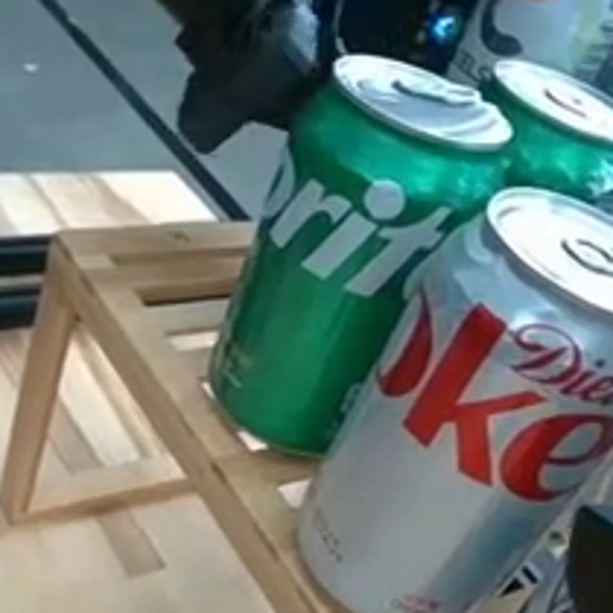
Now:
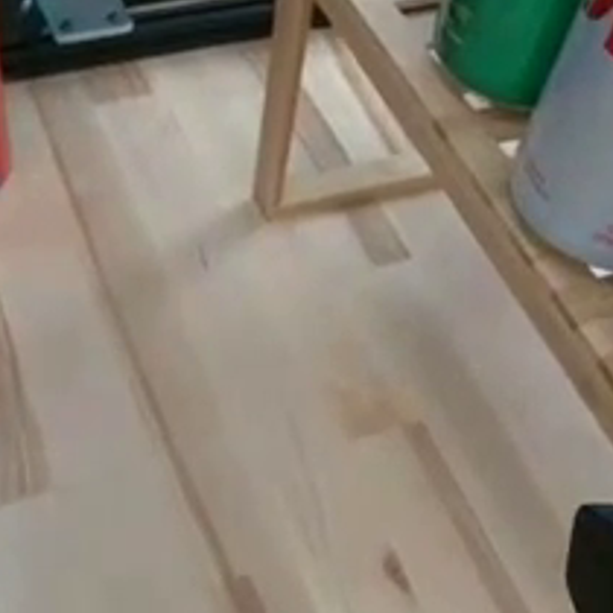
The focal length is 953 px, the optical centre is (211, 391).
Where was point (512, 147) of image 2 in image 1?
[294, 493]
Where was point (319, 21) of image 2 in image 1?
[74, 327]
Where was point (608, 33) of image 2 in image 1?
[406, 413]
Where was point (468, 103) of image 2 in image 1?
[244, 442]
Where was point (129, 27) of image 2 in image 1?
out of view
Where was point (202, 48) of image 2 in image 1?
out of view
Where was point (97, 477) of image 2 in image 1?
out of view
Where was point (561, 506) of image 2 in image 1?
out of view
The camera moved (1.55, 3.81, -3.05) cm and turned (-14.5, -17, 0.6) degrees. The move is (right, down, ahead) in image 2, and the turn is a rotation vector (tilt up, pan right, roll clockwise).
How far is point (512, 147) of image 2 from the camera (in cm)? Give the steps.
In image 1: (294, 493)
Lens distortion: small
With the camera's turn undone = (294, 493) rotated by (14.5, 17, -0.6) degrees = (598, 245)
Shift in y = 245 − 147 = 98 px
Pixels from centre = 245 − 391 = -146 px
Depth = (focal length × move down − pixels from centre × move ahead) ÷ shift = (953 × 3.81 − (-146) × (-3.05)) ÷ 98 = (3630.93 − 445.3) ÷ 98 = 3185.63 ÷ 98 = 32.5 cm
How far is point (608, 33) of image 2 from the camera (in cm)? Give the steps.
In image 1: (406, 413)
Lens distortion: small
With the camera's turn undone = (406, 413) rotated by (14.5, 17, -0.6) degrees = (741, 150)
Shift in x = 741 − 608 = 133 px
Pixels from centre = 741 − 211 = 530 px
Depth = (focal length × move right − pixels from centre × move ahead) ÷ shift = (953 × 1.55 − 530 × (-3.05)) ÷ 133 = (1477.15 − (-1616.5)) ÷ 133 = 3093.65 ÷ 133 = 23.3 cm
